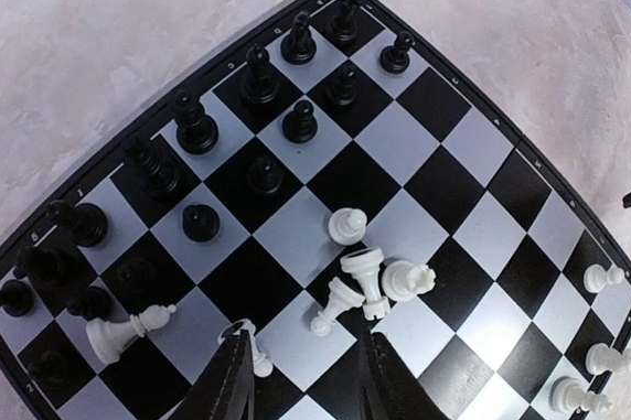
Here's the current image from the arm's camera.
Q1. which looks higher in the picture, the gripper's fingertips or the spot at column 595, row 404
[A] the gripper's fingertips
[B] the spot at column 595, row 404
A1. [A]

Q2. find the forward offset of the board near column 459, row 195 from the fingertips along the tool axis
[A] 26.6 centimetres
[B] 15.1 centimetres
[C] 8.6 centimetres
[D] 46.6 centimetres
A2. [C]

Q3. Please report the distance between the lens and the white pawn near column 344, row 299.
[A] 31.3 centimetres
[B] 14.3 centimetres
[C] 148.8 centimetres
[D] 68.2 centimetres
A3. [B]

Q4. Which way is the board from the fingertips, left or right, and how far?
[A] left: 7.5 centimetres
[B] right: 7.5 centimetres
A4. [B]

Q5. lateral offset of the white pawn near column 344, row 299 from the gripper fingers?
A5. right: 1.6 centimetres

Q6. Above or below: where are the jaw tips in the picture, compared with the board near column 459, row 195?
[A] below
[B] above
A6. [A]

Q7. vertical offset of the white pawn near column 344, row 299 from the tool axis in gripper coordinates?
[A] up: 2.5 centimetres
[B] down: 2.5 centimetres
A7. [B]

